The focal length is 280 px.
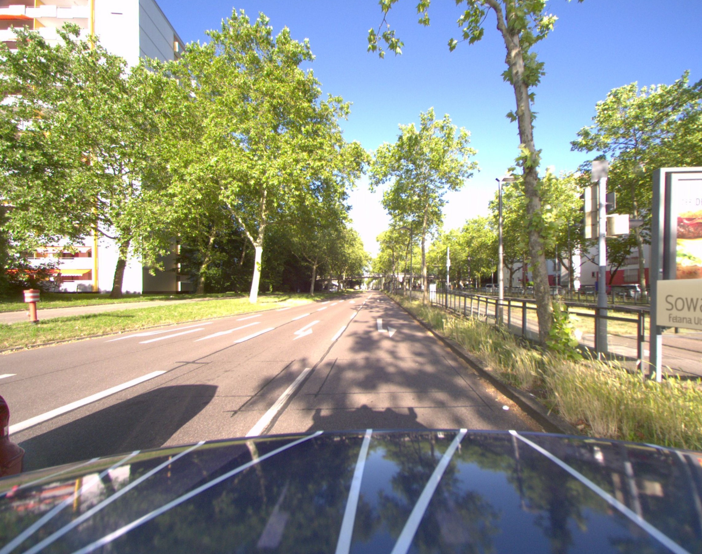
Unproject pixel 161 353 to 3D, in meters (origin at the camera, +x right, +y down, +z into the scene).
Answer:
(-5.28, 2.16, 8.11)

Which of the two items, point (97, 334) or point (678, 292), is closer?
point (678, 292)

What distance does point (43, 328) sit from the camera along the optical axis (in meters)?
10.6

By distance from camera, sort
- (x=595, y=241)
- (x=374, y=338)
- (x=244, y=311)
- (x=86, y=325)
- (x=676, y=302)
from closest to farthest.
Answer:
(x=676, y=302), (x=595, y=241), (x=374, y=338), (x=86, y=325), (x=244, y=311)

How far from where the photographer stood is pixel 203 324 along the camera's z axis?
1445 centimetres

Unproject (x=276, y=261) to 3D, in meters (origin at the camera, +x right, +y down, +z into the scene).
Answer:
(-12.21, -2.50, 47.13)

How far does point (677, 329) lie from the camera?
285cm

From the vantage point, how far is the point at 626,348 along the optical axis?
6073 millimetres

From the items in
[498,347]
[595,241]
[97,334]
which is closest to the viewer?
[595,241]

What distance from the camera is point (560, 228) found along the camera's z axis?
4079 mm

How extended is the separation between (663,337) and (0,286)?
25.3m

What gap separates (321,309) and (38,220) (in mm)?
15830

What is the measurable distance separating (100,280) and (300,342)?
133 ft

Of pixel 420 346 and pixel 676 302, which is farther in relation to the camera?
pixel 420 346

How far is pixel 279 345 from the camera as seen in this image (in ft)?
28.2

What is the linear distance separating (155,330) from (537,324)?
14.1 meters

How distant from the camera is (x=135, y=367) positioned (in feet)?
21.9

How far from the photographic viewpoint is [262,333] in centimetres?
1116

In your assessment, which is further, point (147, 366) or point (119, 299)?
point (119, 299)

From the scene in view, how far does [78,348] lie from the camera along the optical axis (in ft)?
29.7

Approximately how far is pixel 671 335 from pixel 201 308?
65.0 feet

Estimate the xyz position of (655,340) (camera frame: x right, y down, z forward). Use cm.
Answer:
(357, 73, 299)

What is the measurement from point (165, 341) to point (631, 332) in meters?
12.0
